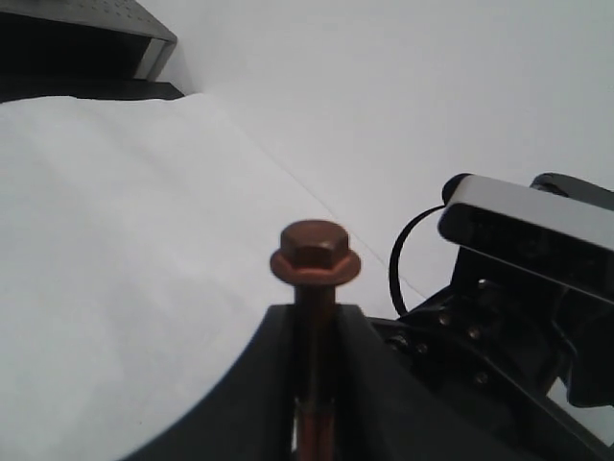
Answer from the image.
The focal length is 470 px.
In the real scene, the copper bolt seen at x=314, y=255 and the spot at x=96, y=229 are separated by 345 millimetres, point to point.
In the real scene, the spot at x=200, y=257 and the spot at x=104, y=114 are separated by 220 millimetres, point to point.
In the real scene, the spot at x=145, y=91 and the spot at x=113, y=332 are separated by 462 millimetres, point to point.
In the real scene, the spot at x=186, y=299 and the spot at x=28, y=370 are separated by 141 millimetres, point to point.
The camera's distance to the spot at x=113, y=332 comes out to 331 millimetres.
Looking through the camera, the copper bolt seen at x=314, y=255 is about 102 millimetres away.
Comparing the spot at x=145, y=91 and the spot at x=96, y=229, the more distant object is the spot at x=145, y=91.
